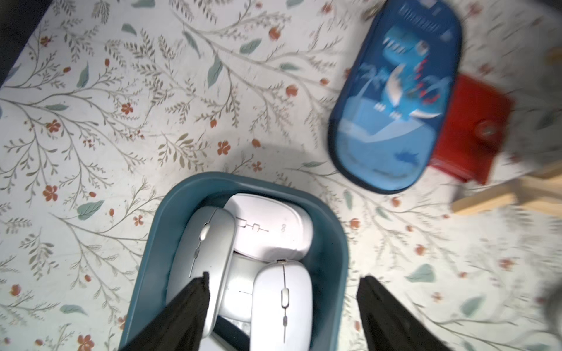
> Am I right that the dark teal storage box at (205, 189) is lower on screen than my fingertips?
No.
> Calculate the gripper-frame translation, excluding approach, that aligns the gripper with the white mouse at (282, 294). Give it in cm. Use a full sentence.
The gripper is lined up with the white mouse at (282, 294) once it moves 0.1 centimetres right and 7.4 centimetres down.
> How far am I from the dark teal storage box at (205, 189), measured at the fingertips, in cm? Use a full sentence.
The distance from the fingertips to the dark teal storage box at (205, 189) is 12.3 centimetres.
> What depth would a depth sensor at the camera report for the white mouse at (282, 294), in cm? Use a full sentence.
The estimated depth of the white mouse at (282, 294) from the camera is 17.0 centimetres.
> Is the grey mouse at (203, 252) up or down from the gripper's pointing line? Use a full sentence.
For pointing at the grey mouse at (203, 252), the required vertical shift in the gripper's frame is down.
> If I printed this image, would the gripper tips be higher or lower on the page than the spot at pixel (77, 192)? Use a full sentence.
The gripper tips are lower in the image.
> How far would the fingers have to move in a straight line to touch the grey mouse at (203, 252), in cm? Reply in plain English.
Straight-line range from the fingertips to the grey mouse at (203, 252): 10.8 centimetres.
